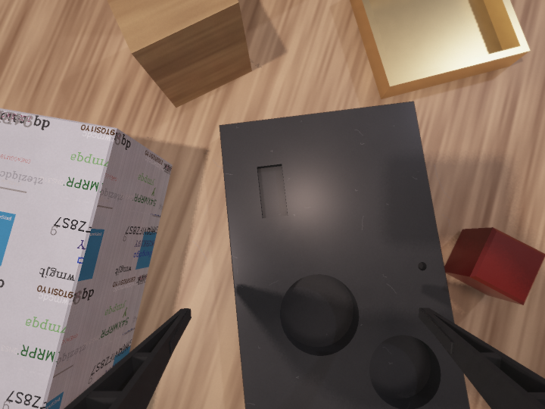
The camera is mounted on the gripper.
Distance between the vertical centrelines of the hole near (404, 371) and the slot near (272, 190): 11 centimetres
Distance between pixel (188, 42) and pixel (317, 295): 15 centimetres
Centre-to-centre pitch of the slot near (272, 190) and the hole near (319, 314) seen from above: 7 centimetres
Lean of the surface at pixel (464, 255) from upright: 0 degrees
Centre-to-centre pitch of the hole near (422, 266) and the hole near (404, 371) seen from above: 5 centimetres
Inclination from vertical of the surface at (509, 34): 0 degrees
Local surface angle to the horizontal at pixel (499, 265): 0 degrees
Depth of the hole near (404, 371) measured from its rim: 1 centimetre
